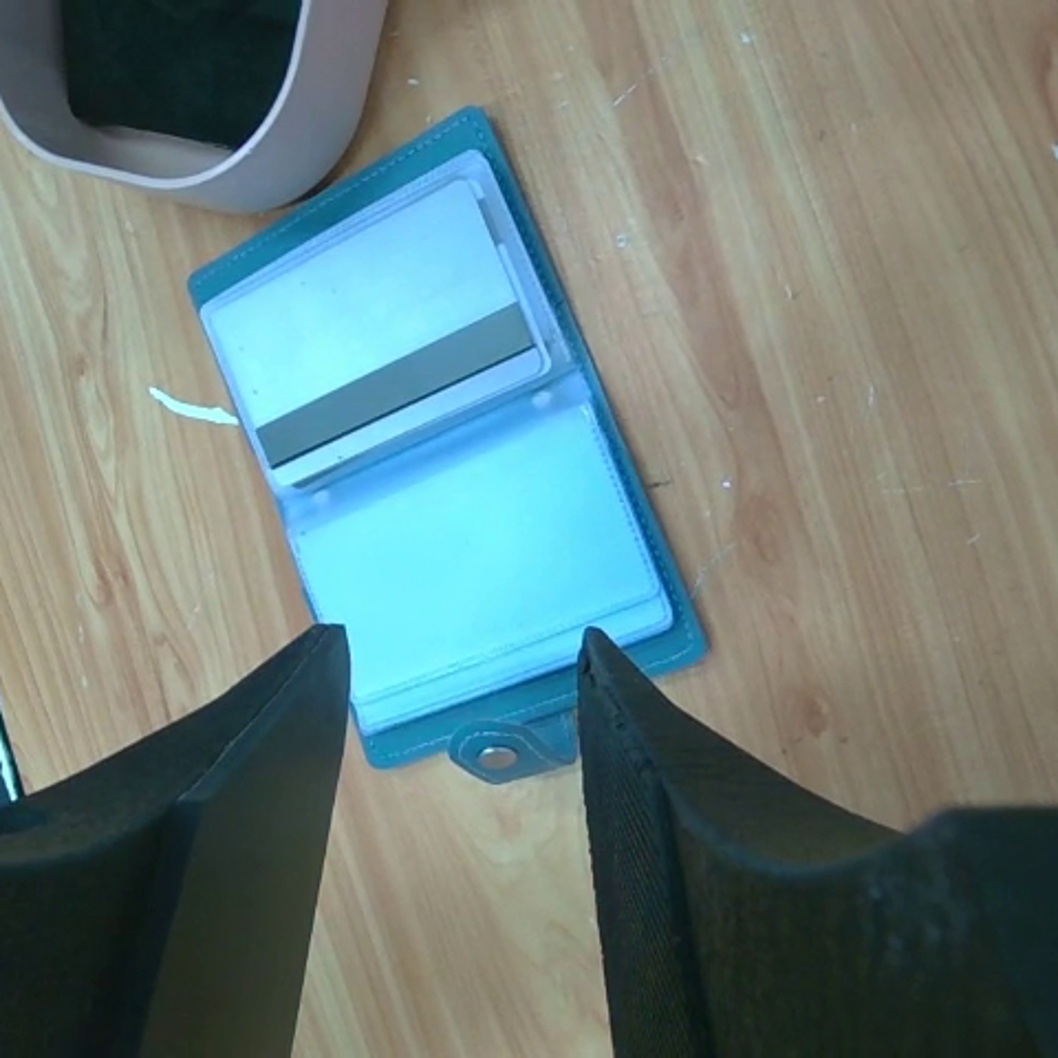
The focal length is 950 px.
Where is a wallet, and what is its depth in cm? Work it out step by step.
Position in the image: (477, 545)
Opposite edges: (327, 191), (564, 763)
Apparent span = sqrt((564 - 327)^2 + (763 - 191)^2) = 619 px
Real span ≈ 17.2 cm
Depth = focal length * real span / apparent span = 950 * 17.2 / 619 = 26.4 cm
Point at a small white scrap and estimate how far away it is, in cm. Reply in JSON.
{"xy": [217, 417], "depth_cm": 29.1}
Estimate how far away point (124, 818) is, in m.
0.074
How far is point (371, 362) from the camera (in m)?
0.259
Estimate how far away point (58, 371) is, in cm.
31.0
